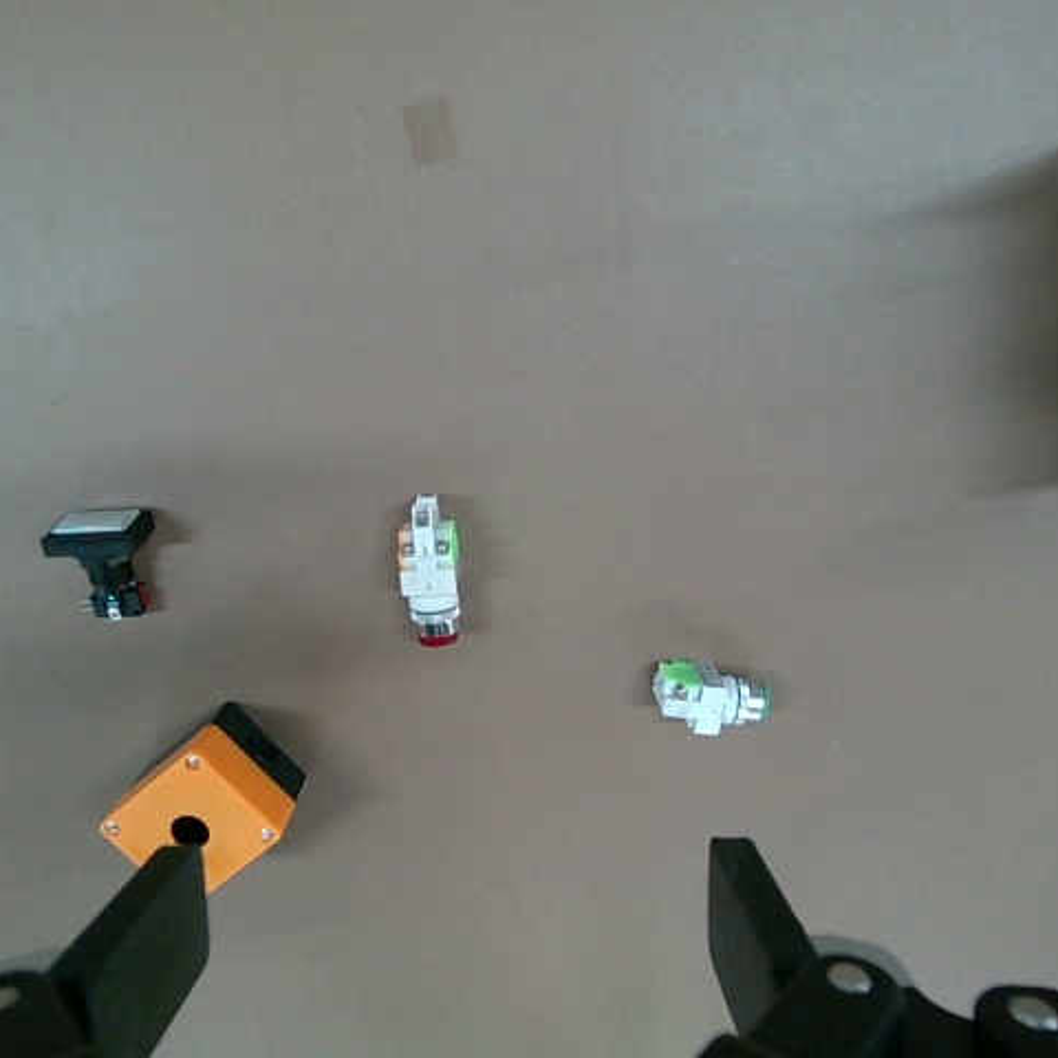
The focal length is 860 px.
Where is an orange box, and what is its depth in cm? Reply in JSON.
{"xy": [206, 801], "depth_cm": 46.7}
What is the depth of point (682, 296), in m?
0.46
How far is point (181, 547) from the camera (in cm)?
49.8
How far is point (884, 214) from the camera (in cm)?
45.1
